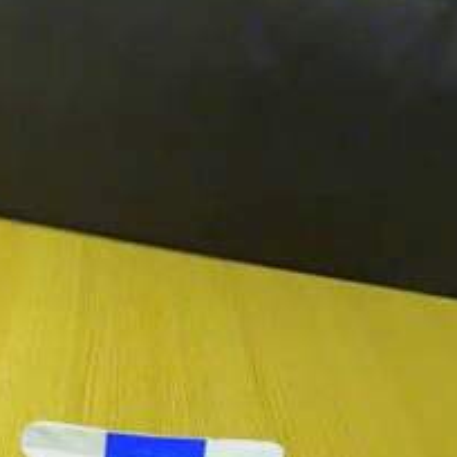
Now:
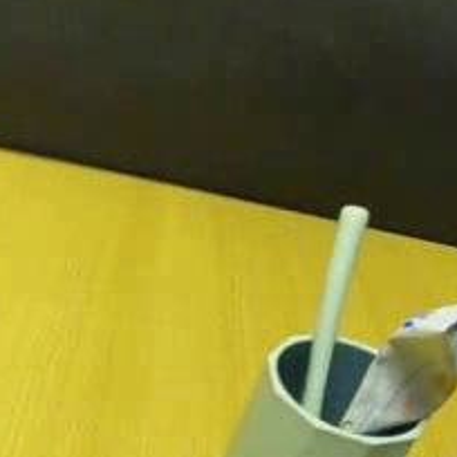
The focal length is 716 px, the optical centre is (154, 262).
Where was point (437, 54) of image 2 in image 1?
[328, 74]
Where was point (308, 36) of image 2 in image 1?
[179, 59]
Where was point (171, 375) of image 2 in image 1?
out of view
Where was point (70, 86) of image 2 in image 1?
out of view
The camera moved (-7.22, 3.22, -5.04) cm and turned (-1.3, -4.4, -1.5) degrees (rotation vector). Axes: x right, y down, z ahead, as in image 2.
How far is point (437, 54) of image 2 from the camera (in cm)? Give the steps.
Same point in image 1: (328, 74)
Lens distortion: too large to triangulate
Depth ~ 64.2 cm
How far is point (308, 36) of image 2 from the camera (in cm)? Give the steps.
Same point in image 1: (179, 59)
Lens distortion: too large to triangulate
Depth ~ 63.7 cm
